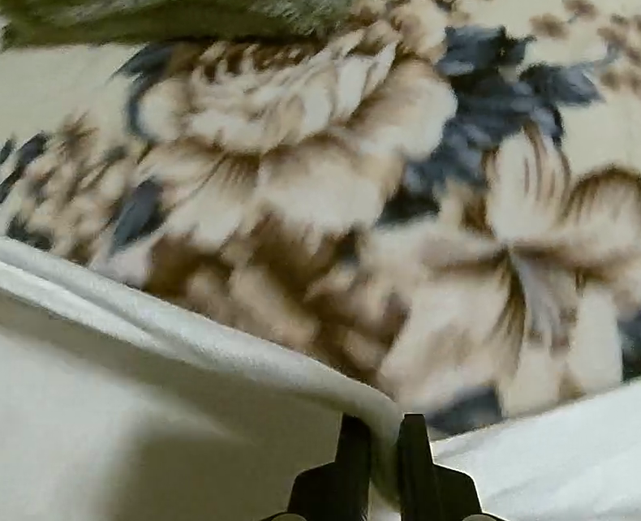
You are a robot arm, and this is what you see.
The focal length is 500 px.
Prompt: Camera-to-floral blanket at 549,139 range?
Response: Roughly 6.4 inches.

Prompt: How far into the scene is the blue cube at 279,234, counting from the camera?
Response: No blue cube in view.

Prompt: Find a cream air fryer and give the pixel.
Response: Not in frame.

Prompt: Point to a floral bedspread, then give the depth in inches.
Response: 403,131, 6.7 inches

